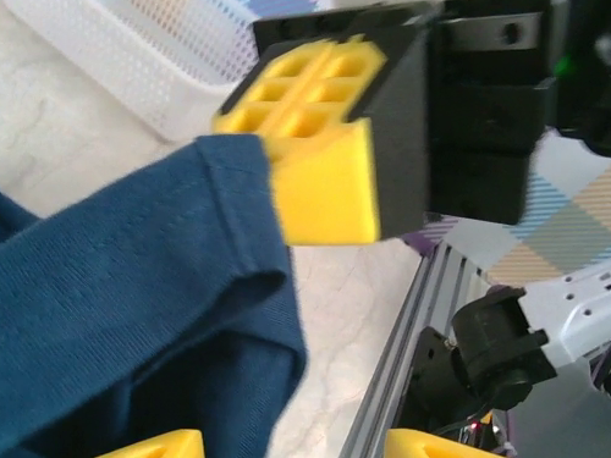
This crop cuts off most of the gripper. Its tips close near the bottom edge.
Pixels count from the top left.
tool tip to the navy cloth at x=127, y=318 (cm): 4
